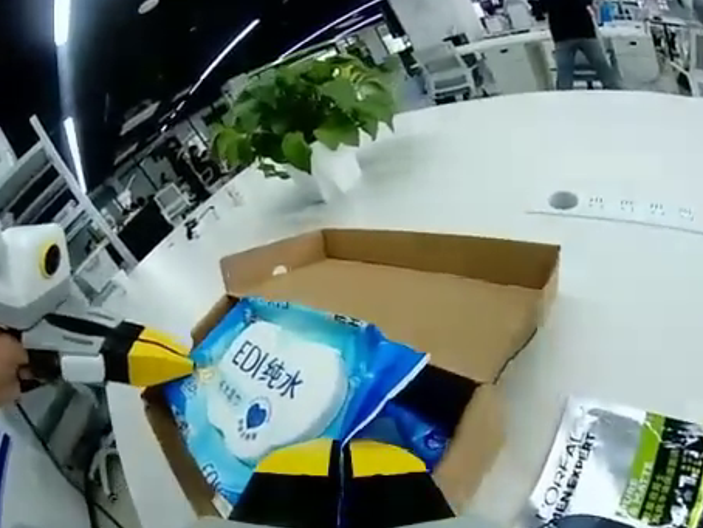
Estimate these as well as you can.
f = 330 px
Range to the spot at (460, 268)?
Answer:
30.3 cm
The box at (463, 294) and the potted plant at (301, 109): how much farther off is the second one?
Answer:
27.4 cm
The spot at (73, 220) closer than 360 cm to the lens?
Answer:
Yes
By what amount is the spot at (147, 191) deeper than the spot at (494, 150)?
Answer:
488.7 cm
Could you estimate how far the spot at (603, 256) is from the camera?
Answer:
25.2 cm
Please tell me whether the spot at (513, 82) or the spot at (339, 37) is farther from the camera.
Answer:
The spot at (339, 37)
Kindly provide the distance between the spot at (460, 268) and the box at (463, 294).
Answer:
5.1 cm
